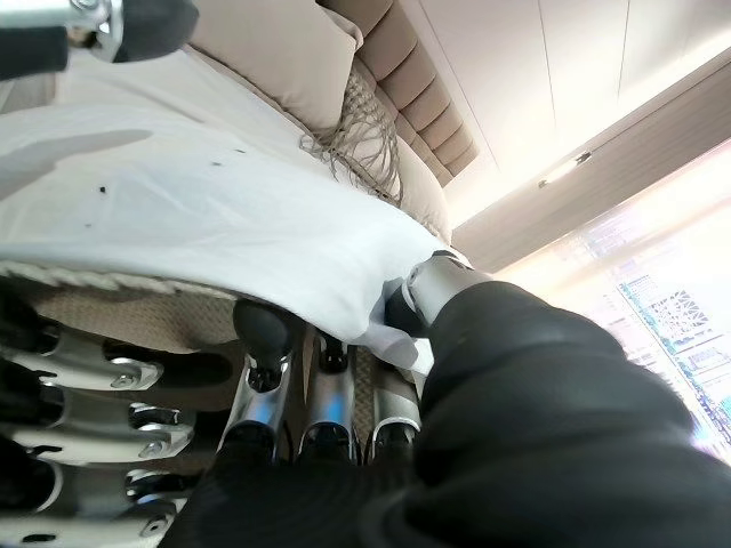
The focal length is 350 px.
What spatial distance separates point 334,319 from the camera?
0.097m

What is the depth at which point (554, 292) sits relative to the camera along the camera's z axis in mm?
2049

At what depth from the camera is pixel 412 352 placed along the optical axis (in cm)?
10.9

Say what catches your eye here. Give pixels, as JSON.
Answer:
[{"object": "fringed throw", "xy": [353, 138]}, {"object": "beige cushion", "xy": [286, 56]}]

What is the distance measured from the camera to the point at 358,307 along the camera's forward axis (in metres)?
0.102
